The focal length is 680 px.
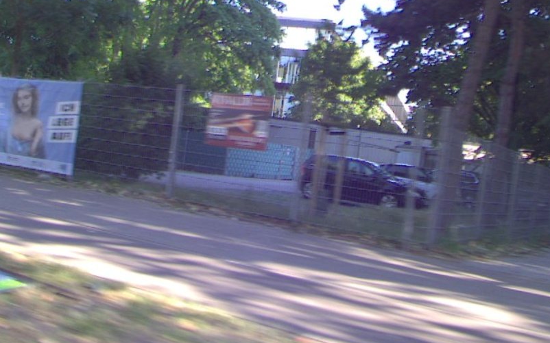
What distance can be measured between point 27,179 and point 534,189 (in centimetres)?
1123

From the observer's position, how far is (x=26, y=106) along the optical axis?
13.7 m

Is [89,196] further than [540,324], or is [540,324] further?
[89,196]

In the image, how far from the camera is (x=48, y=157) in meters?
13.2

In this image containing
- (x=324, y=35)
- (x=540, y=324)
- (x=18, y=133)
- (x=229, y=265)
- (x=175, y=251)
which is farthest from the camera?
(x=18, y=133)

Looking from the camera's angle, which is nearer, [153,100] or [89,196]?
[89,196]

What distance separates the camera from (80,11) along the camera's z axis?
17.3 meters

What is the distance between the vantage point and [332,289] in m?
6.34

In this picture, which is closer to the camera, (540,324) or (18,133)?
(540,324)

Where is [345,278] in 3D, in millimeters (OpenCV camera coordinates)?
(720, 1054, 6957)

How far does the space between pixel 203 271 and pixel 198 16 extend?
95.3ft

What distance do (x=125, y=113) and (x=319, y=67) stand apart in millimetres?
4727

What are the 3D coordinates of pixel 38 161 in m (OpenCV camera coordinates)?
(-4.69, -0.20, 13.33)

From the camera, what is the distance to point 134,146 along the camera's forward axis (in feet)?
47.0

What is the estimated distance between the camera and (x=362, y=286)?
6676 millimetres

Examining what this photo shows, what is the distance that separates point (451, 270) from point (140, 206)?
5.14 metres

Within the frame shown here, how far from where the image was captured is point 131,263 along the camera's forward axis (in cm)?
638

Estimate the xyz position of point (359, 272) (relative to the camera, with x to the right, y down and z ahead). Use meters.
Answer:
(0.91, 1.05, 7.36)

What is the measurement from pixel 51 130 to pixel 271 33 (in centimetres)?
2633

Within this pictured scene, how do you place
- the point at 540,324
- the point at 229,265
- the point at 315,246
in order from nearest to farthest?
the point at 540,324 → the point at 229,265 → the point at 315,246

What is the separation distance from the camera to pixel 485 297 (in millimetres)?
6781

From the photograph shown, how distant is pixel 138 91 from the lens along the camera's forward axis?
1426cm

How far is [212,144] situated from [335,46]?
274 cm
